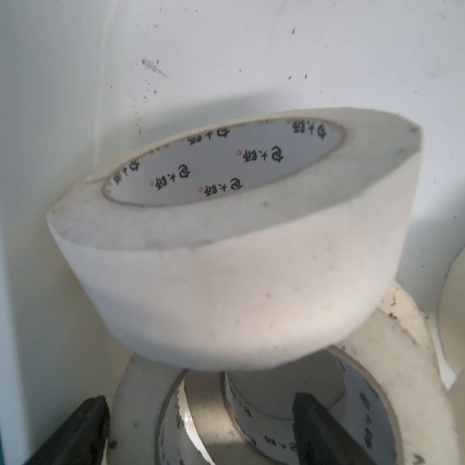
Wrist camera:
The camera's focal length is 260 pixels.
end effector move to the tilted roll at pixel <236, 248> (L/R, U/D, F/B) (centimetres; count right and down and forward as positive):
(0.6, -6.4, -1.7)
